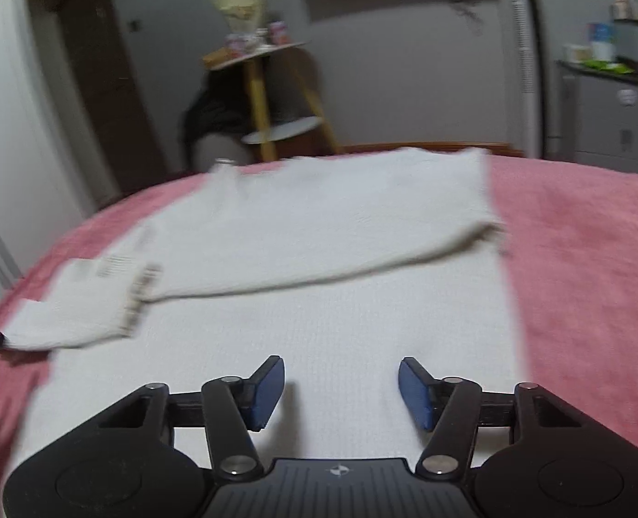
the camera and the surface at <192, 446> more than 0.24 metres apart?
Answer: no
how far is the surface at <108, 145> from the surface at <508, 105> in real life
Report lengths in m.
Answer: approx 3.09 metres
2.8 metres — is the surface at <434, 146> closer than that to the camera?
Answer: yes
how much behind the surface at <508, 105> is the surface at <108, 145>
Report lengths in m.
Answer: It's 1.26 metres deeper.
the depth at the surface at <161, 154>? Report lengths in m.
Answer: 2.42 metres or so.
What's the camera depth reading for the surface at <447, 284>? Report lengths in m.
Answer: Somewhere near 0.19 metres.
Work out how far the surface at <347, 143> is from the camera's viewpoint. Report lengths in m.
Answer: It's 1.83 metres away.
